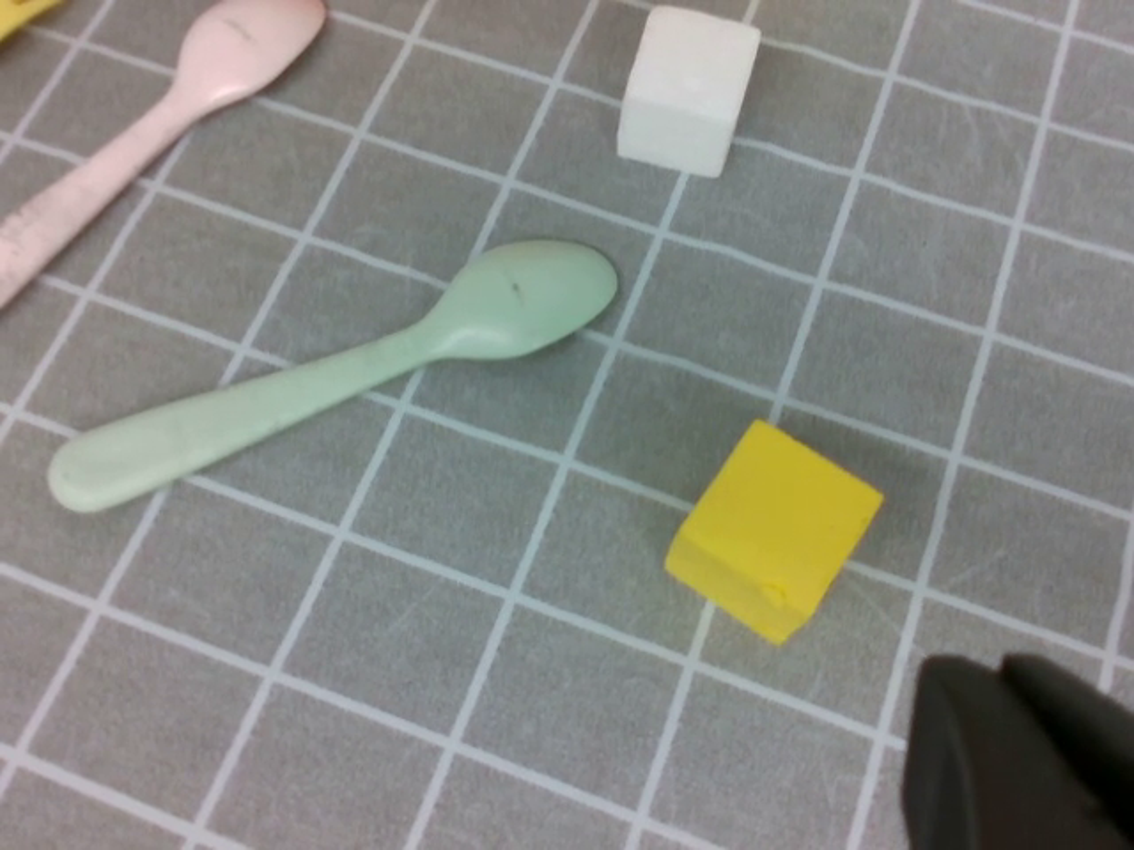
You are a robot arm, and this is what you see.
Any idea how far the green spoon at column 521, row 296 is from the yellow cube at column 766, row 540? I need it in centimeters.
It's about 9.7cm.
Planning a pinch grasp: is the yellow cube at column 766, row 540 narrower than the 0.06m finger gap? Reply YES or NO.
YES
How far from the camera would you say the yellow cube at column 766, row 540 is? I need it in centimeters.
Depth: 24.6cm.
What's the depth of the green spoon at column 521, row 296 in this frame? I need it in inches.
Somewhere near 11.5in.
